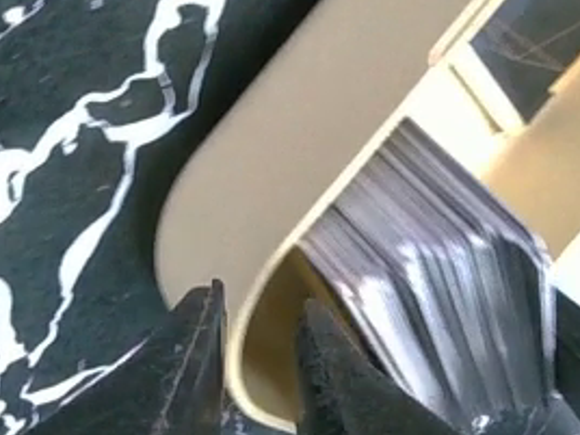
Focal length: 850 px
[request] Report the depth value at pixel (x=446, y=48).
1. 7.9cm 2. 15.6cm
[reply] 2
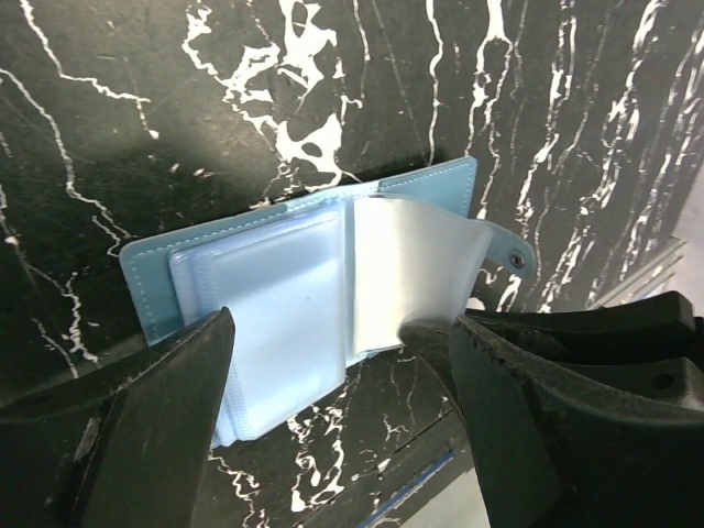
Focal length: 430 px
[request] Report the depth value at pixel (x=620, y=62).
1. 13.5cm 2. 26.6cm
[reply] 2
